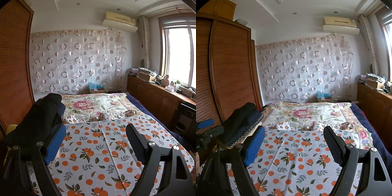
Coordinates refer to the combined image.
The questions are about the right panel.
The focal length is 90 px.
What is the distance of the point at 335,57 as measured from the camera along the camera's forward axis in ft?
5.88

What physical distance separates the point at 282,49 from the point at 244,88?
1350 mm

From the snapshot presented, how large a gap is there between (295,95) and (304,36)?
140.2 centimetres

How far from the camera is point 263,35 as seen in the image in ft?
6.29

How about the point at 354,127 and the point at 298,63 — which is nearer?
the point at 354,127

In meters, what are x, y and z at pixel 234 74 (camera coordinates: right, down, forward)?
(-0.683, -0.279, 0.922)

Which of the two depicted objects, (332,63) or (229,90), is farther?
(332,63)

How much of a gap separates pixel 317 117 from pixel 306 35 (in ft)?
5.84

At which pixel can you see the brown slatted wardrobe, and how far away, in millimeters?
[219, 75], 694 millimeters

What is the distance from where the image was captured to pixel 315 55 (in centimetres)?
186.4

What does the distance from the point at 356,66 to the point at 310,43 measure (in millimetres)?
1154

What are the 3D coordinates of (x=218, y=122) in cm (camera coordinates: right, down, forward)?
(-73.7, 22.3, 67.8)

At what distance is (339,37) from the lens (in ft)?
5.33

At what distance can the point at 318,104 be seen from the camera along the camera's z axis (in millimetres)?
1429

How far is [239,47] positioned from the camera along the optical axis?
92.8 cm

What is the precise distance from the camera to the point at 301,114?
115.7cm

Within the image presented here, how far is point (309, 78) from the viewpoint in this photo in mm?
2040

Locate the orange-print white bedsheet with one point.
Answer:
(295, 158)

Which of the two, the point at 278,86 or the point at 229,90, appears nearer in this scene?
the point at 229,90
